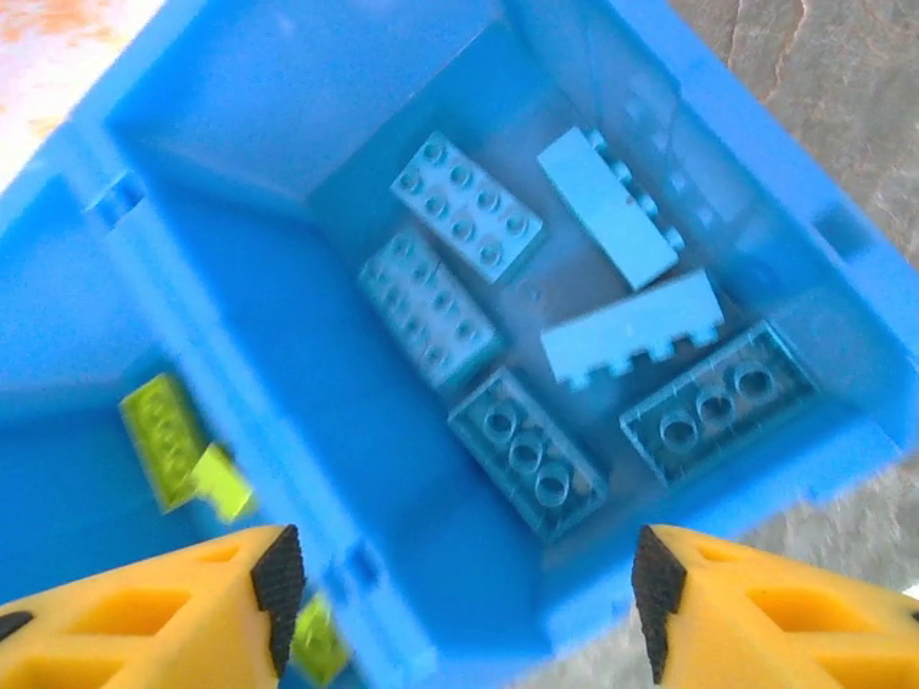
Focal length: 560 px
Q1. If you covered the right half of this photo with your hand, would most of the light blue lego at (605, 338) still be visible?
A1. No

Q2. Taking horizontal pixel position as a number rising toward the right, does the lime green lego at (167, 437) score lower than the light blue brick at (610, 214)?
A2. Yes

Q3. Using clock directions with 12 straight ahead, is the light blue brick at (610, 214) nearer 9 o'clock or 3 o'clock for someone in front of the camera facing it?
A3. 9 o'clock

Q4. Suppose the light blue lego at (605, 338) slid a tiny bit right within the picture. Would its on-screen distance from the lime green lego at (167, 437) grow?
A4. Yes

